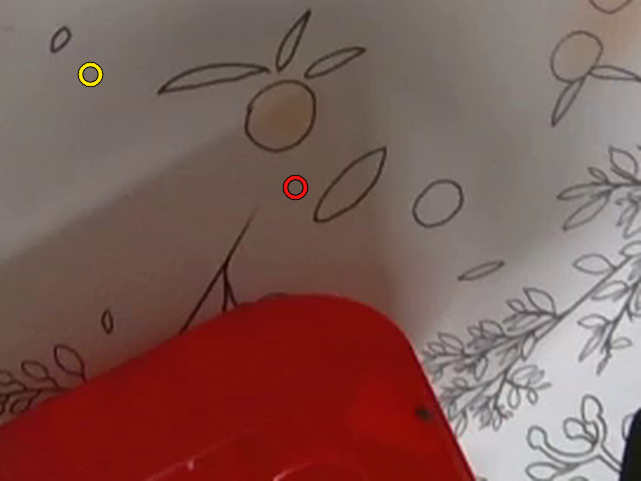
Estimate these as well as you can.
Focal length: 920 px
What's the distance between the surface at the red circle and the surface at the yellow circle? I get 1.1 inches.
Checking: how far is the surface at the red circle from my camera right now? That's 4.2 inches.
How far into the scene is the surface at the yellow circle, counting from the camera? That's 3.7 inches.
